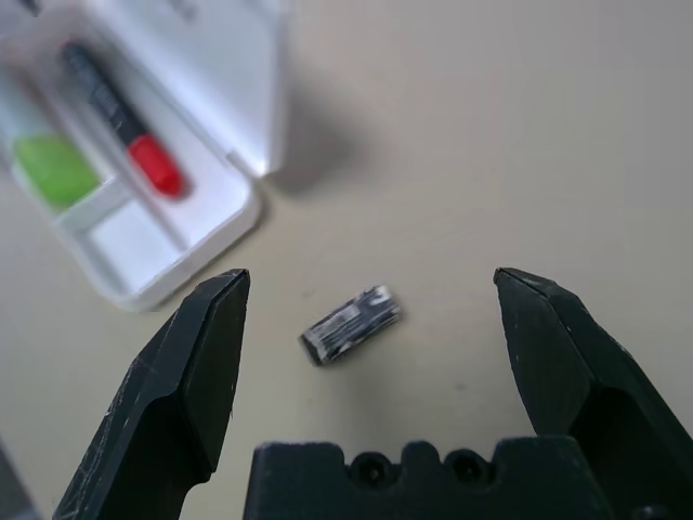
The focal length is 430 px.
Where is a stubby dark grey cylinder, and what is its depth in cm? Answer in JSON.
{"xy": [351, 324], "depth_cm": 17.7}
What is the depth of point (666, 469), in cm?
6.5
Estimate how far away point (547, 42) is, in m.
0.235
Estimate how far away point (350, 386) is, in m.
0.179
